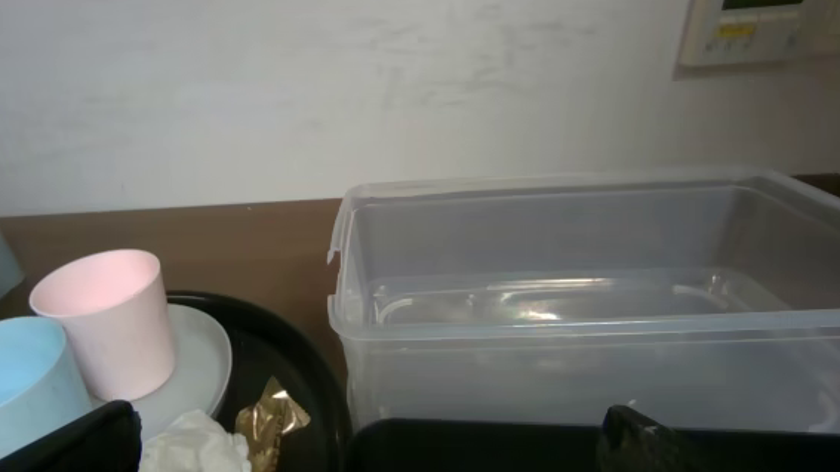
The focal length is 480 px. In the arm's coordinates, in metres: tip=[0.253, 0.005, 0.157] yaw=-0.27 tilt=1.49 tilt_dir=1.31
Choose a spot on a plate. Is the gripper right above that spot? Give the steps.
Plate: at (194, 388)
Spot straight below the gripper: below the image
Gap right in the image ≈ -0.132 m
Gap up in the image ≈ 0.175 m
Image right, in the arm's axes = (cos(yaw), sin(yaw)) = (cos(-0.27), sin(-0.27)) = (0.964, -0.267)
Image up, in the arm's axes = (-sin(yaw), cos(yaw)) = (0.267, 0.964)
Move = gap right × image right + gap up × image up = -0.132 × (0.964, -0.267) + 0.175 × (0.267, 0.964) = (-0.081, 0.204) m
Target = tip + move = (0.253, 0.005) + (-0.081, 0.204) = (0.172, 0.209) m
Length of the move = √((-0.081)² + 0.204²) = 0.219 m
Lined up (within 0.02 m)? 0.219 ≥ 0.02, so no
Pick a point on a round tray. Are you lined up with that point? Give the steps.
Round tray: at (273, 351)
Spot straight below the gripper: below the image
Gap right in the image ≈ -0.083 m
Gap up in the image ≈ 0.209 m
Image right, in the arm's axes = (cos(yaw), sin(yaw)) = (cos(-0.27), sin(-0.27)) = (0.964, -0.267)
Image up, in the arm's axes = (-sin(yaw), cos(yaw)) = (0.267, 0.964)
Move = gap right × image right + gap up × image up = -0.083 × (0.964, -0.267) + 0.209 × (0.267, 0.964) = (-0.024, 0.224) m
Target = tip + move = (0.253, 0.005) + (-0.024, 0.224) = (0.229, 0.229) m
Length of the move = √((-0.024)² + 0.224²) = 0.225 m
Lined up (within 0.02 m)? 0.225 ≥ 0.02, so no
